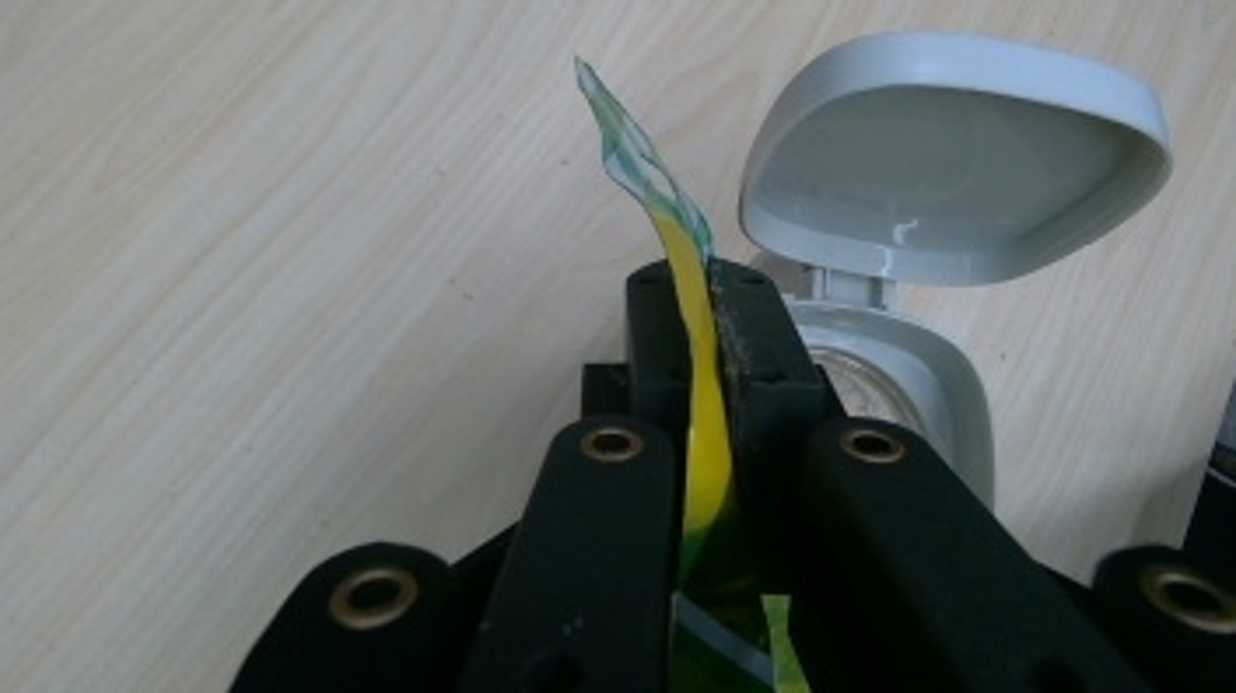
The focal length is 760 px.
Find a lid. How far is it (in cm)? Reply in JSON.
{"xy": [957, 152], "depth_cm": 15.3}
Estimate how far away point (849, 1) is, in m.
0.349
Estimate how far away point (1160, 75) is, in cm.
35.4
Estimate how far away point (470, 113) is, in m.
0.312
